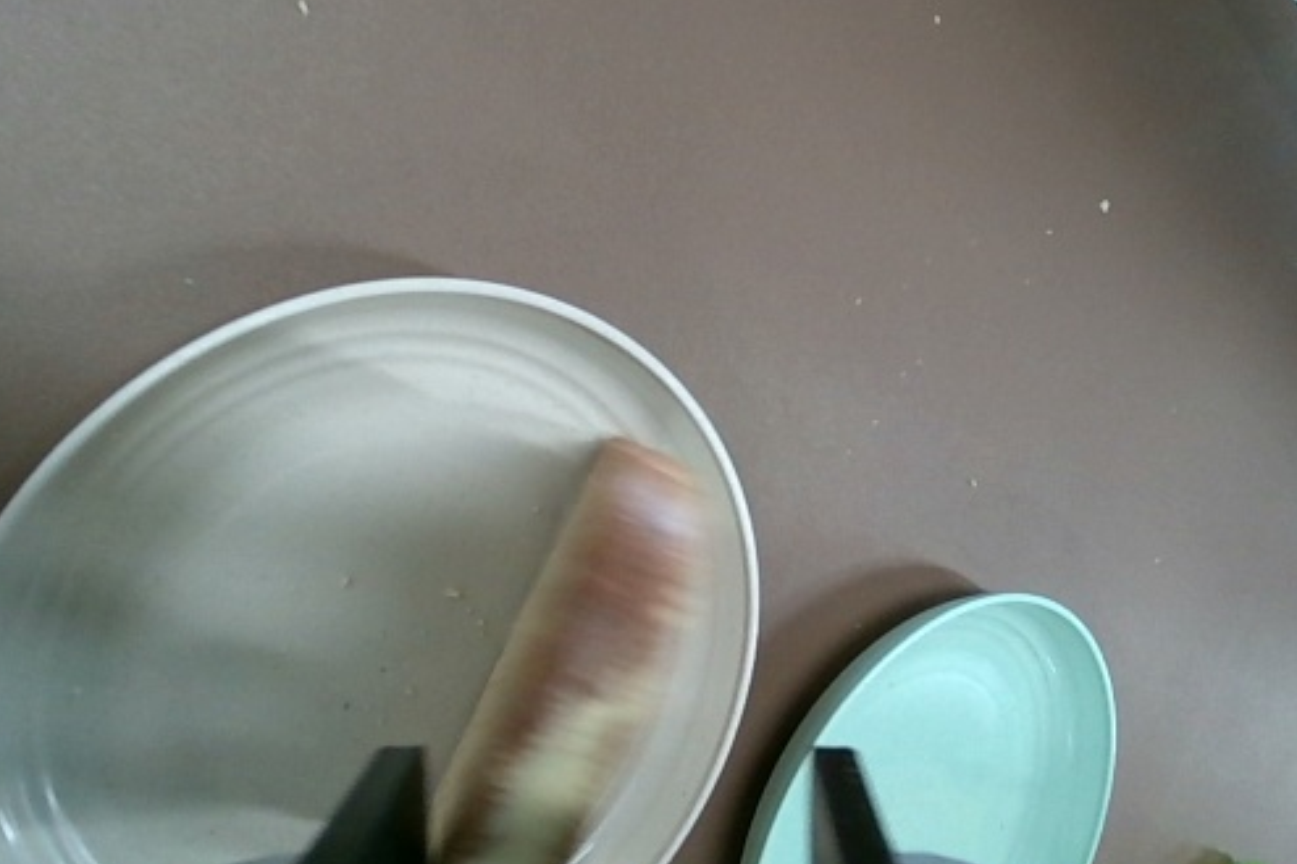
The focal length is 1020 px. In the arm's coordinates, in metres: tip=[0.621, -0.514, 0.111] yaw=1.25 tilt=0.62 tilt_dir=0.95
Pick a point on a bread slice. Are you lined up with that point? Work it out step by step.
Bread slice: at (581, 665)
Spot straight below the gripper: (598, 777)
Error right in the picture ≈ 0.003 m
Error up in the picture ≈ 0.015 m
Picture right, in the arm's axes = (cos(yaw), sin(yaw)) = (cos(1.25), sin(1.25)) = (0.315, 0.949)
Picture up, in the arm's axes = (-sin(yaw), cos(yaw)) = (-0.949, 0.315)
Move = error right * picture right + error up * picture up = 0.003 * (0.315, 0.949) + 0.015 * (-0.949, 0.315) = (-0.013, 0.008) m
Target = tip + move = (0.621, -0.514) + (-0.013, 0.008) = (0.608, -0.506) m
Distance to move = sqrt((-0.013)^2 + 0.008^2) = 0.015 m
Lined up (within 0.02 m)? 0.015 < 0.02, so yes
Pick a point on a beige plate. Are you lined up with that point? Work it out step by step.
Beige plate: at (227, 558)
Spot straight below the gripper: (598, 777)
Error right in the picture ≈ -0.036 m
Error up in the picture ≈ 0.013 m
Picture right, in the arm's axes = (cos(yaw), sin(yaw)) = (cos(1.25), sin(1.25)) = (0.315, 0.949)
Picture up, in the arm's axes = (-sin(yaw), cos(yaw)) = (-0.949, 0.315)
Move = error right * picture right + error up * picture up = -0.036 * (0.315, 0.949) + 0.013 * (-0.949, 0.315) = (-0.024, -0.030) m
Target = tip + move = (0.621, -0.514) + (-0.024, -0.030) = (0.597, -0.544) m
Distance to move = sqrt((-0.024)^2 + (-0.030)^2) = 0.038 m
Lined up (within 0.02 m)? 0.038 >= 0.02, so no
